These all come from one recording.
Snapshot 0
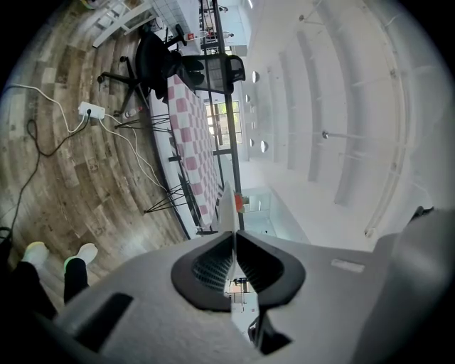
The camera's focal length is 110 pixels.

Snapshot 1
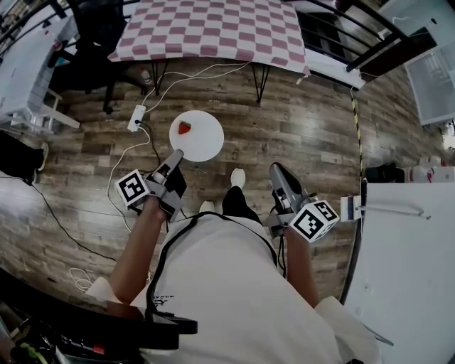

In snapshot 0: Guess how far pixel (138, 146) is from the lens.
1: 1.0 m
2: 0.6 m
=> 1: 1.0 m
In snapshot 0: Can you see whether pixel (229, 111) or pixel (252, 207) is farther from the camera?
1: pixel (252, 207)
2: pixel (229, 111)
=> 1: pixel (252, 207)
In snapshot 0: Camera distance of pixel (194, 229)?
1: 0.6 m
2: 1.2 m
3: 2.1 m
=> 3: 2.1 m
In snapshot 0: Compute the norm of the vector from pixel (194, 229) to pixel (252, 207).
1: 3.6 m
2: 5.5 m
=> 1: 3.6 m
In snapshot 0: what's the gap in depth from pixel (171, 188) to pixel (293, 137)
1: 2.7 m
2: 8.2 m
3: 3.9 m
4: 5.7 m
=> 1: 2.7 m
